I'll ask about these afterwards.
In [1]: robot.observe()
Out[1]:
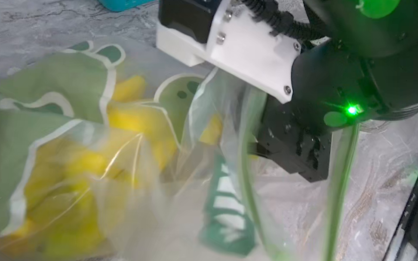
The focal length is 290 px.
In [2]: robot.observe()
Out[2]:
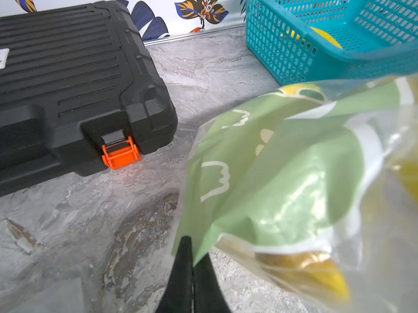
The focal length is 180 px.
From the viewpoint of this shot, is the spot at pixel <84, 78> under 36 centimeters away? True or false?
true
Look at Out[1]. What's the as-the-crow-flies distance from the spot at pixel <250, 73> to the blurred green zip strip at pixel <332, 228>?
Somewhere around 23.9 centimeters.
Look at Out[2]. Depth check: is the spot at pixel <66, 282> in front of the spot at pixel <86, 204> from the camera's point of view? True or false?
true
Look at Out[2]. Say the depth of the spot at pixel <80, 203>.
Estimated at 19.1 centimeters.
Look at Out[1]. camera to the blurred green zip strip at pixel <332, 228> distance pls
Roughly 32.5 centimeters from the viewpoint.
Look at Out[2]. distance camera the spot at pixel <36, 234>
17.2 centimeters from the camera.
